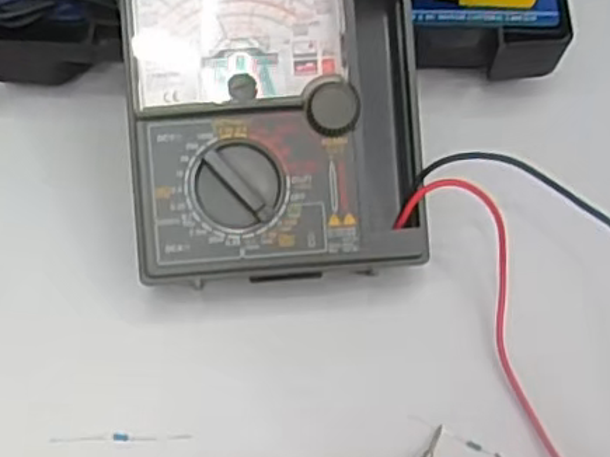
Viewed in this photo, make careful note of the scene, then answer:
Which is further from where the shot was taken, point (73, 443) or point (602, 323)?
point (602, 323)

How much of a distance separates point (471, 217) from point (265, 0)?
13.4 cm

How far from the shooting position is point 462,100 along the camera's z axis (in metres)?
0.41

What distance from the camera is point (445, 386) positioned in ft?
1.10

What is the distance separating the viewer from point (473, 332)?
0.35 metres

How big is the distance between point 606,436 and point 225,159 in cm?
19.8

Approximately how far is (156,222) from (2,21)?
131mm

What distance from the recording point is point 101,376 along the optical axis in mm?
335

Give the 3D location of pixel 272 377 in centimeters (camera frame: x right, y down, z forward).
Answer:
(-1.4, 6.4, 33.5)

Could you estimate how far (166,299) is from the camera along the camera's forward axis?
0.35 metres

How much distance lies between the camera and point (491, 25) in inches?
14.83

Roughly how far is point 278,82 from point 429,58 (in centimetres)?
8.5

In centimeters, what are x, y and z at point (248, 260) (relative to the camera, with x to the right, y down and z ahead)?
(-2.3, 1.3, 32.8)

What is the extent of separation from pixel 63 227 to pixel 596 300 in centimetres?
24.6

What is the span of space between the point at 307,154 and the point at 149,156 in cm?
6.6

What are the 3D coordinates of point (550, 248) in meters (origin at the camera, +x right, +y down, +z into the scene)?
(0.115, 0.010, 0.372)

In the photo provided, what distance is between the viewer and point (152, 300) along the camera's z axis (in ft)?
1.15

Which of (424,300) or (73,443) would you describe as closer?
(73,443)

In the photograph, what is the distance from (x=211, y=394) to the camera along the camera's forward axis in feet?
1.09

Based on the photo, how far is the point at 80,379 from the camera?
1.098ft
